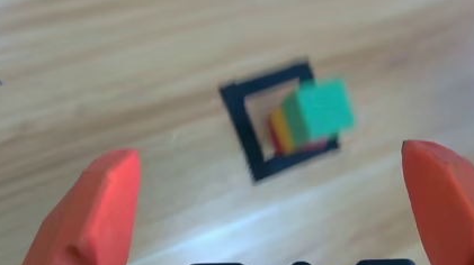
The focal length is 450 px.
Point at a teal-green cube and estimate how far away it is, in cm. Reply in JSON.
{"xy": [319, 110], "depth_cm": 36.2}
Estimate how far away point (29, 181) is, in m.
0.390
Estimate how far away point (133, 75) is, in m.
0.425
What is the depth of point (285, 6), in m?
0.472
